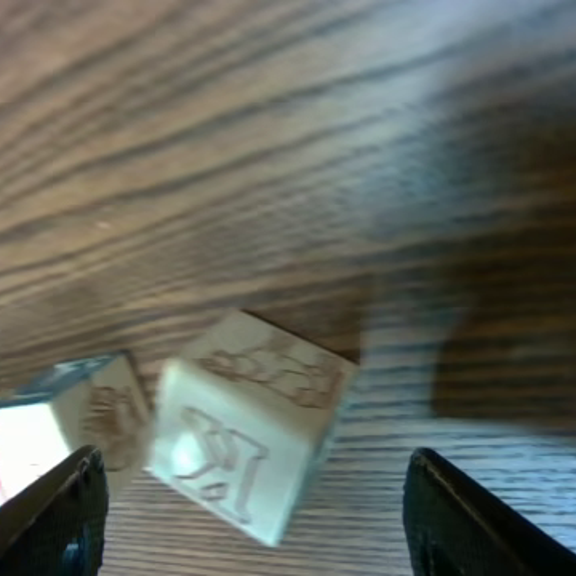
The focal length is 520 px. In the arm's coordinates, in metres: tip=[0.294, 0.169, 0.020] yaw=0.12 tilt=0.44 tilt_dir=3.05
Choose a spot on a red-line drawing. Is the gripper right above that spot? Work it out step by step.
Red-line drawing: pixel (220, 480)
Going straight down, the gripper lands at: (252, 476)
Offset right in the image ≈ -0.007 m
Offset up in the image ≈ -0.002 m
Image right, in the arm's axes = (cos(yaw), sin(yaw)) = (cos(0.12), sin(0.12)) = (0.993, 0.120)
Image up, in the arm's axes = (-sin(yaw), cos(yaw)) = (-0.120, 0.993)
Move = offset right × image right + offset up × image up = -0.007 × (0.993, 0.120) + (-0.002) × (-0.120, 0.993) = (-0.007, -0.003) m
Goal = tip + move = (0.294, 0.169) + (-0.007, -0.003) = (0.287, 0.166) m
Distance to move = √((-0.007)² + (-0.003)²) = 0.008 m
Lined up (within 0.02 m)? 0.008 < 0.02, so yes
